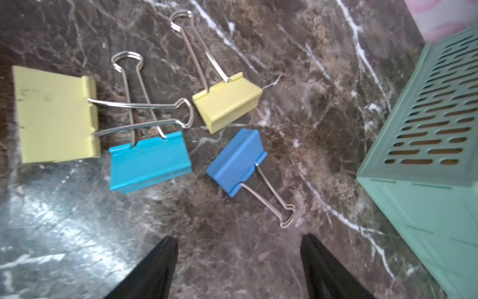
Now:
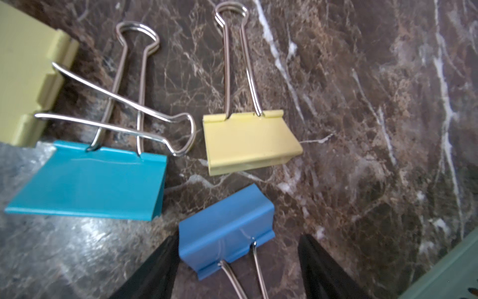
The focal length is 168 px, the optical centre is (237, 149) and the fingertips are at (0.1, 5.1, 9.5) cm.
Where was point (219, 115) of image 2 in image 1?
[202, 92]
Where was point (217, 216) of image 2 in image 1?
[227, 152]
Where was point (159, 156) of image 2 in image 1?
[176, 132]
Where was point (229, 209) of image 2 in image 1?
[233, 145]
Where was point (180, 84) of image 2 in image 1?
[167, 82]
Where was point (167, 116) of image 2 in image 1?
[170, 105]
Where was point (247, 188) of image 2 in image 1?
[239, 131]
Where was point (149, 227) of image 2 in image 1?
[187, 182]
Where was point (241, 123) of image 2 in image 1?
[217, 91]
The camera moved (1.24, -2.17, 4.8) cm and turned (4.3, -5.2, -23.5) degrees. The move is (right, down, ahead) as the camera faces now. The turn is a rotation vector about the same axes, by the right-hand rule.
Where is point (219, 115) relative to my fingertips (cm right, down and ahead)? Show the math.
Same point in image 1: (202, 92)
Lens distortion: small
With the camera's turn undone = (202, 92) rotated by (-4.3, 5.2, 23.5) degrees = (240, 100)
Shift in x = 240 - 219 = 21 px
Pixels from centre = 240 - 237 = 3 px
Depth = (focal length · move right - pixels from centre · move ahead) / shift = (168 · 1.24 - 3 · 4.8) / 21 = (208.32 - 14.4) / 21 = 193.92 / 21 = 9.2 cm
Right of the camera = (x - centre x) · depth / focal length = (219 - 237) · 9.2 / 168 = -1.0 cm
Down from the camera = (y - centre y) · depth / focal length = (115 - 149) · 9.2 / 168 = -1.9 cm
From the fingertips = (right, down, depth) - fingertips = (-1.0, -1.9, 9.2) - (0.1, 5.1, 9.5) = (-1.1, -7.0, -0.3) cm
Is that point where the fingertips would close? no
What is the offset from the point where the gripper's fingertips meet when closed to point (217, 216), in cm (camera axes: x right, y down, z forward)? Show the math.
Same point in image 1: (227, 152)
Lens distortion: small, but non-square pixels can throw off triangulation
Depth ≈ 9.2 cm
Right of the camera ≈ -1.1 cm
Down from the camera ≈ 3.4 cm
From the fingertips = (right, down, depth) - fingertips = (-1.1, 3.4, 9.2) - (0.1, 5.1, 9.5) = (-1.2, -1.7, -0.3) cm
Is that point where the fingertips would close? maybe
